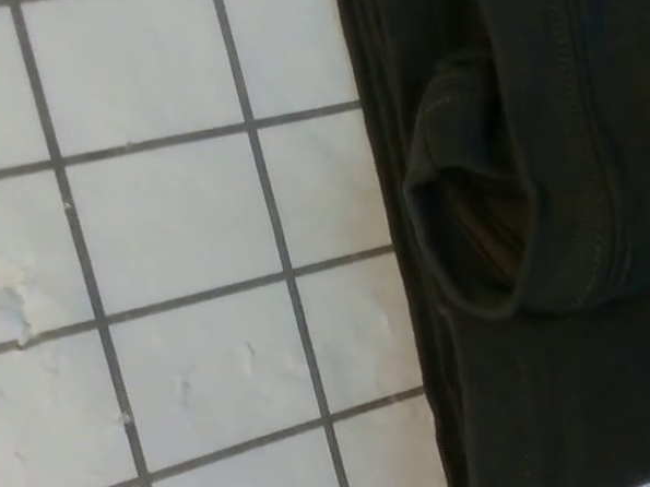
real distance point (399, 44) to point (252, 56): 3.8 cm
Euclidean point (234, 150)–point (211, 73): 2.0 cm
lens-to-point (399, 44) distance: 26.4 cm
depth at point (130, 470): 24.9 cm
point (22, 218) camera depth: 24.7 cm
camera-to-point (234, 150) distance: 26.0 cm
